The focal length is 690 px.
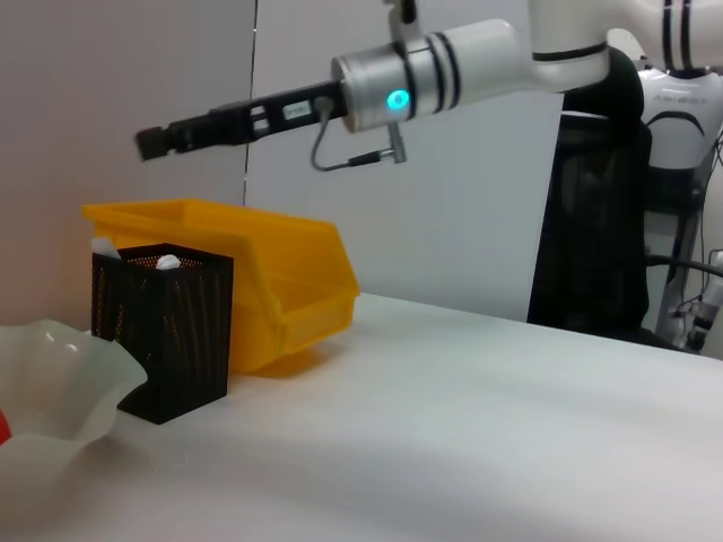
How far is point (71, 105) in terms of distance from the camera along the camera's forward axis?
63.6cm

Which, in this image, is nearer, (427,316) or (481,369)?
(481,369)

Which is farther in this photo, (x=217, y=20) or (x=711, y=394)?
(x=217, y=20)

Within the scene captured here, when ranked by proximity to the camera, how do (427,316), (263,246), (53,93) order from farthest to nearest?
1. (427,316)
2. (263,246)
3. (53,93)

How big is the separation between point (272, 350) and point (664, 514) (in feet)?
0.97

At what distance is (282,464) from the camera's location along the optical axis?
438 mm

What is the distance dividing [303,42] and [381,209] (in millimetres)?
237

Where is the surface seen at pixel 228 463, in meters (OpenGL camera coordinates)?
(-0.078, -0.119, -0.433)

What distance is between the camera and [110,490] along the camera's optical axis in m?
0.39

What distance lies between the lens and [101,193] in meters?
0.69

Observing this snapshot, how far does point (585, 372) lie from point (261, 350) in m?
0.32

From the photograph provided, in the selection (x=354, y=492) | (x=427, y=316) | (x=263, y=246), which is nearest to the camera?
(x=354, y=492)

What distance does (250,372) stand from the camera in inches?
23.05

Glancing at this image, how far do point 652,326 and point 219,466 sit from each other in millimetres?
2268

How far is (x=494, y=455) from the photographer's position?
0.48m

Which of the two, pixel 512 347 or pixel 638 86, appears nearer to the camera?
pixel 512 347

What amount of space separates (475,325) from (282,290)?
0.799ft

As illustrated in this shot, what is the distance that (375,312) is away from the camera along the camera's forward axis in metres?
0.82

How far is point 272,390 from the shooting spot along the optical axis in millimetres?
555

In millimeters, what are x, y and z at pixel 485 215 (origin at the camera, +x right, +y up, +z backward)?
(168, 75, -880)

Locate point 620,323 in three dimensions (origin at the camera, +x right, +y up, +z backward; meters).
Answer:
(0.741, -0.139, -1.923)

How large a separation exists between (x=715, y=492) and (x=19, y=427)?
45.6cm

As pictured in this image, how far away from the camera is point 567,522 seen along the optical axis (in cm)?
40.5
